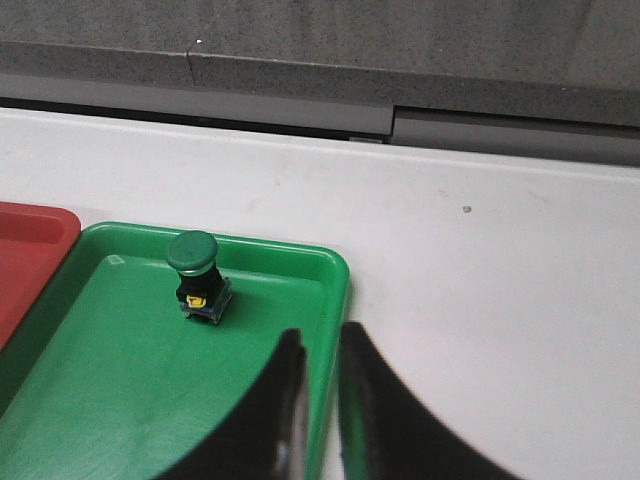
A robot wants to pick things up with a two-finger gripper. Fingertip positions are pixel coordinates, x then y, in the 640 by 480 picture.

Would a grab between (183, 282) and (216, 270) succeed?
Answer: No

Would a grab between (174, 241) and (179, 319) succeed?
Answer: Yes

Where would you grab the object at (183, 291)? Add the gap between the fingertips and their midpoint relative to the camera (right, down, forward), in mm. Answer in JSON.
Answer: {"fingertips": [[161, 288], [237, 264]], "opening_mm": 60, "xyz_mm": [-91, 38, 386]}

